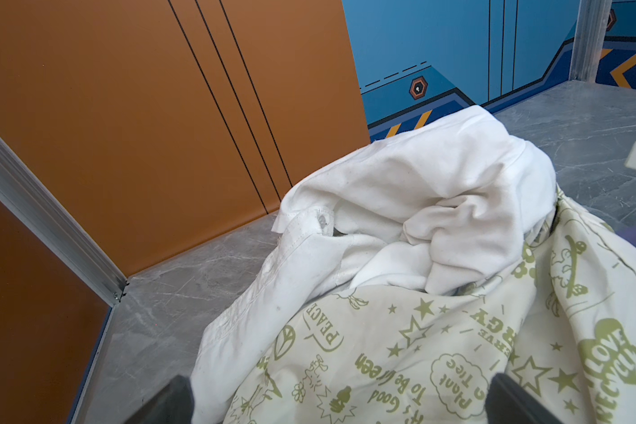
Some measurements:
**Check whether the white garment seen at column 408, row 207 sits less than 300 millimeters away from the jaw tips.**
Yes.

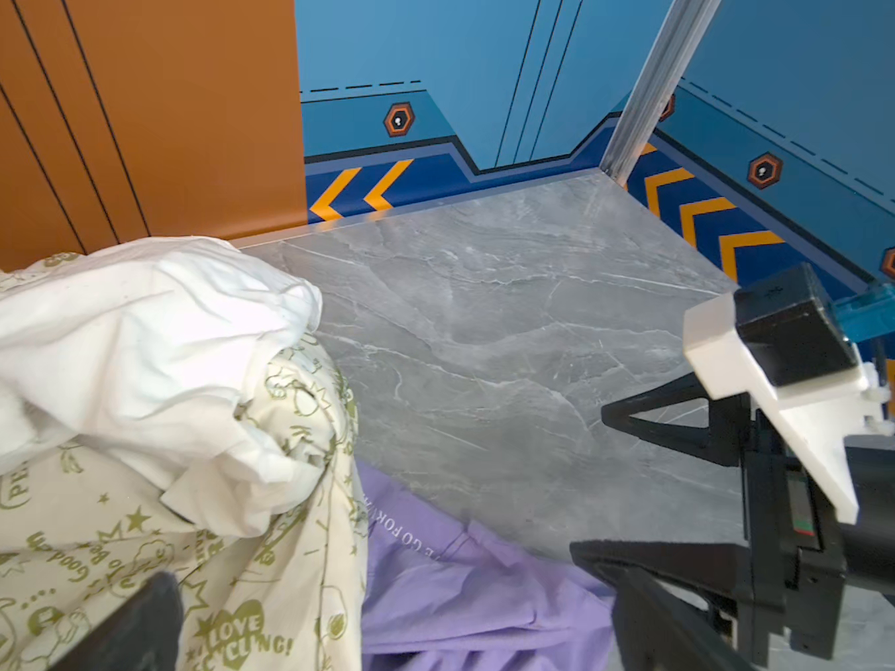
**Check whether the lavender cloth seen at column 485, row 624 sits less than 400 millimeters away from the jaw tips.**
Yes.

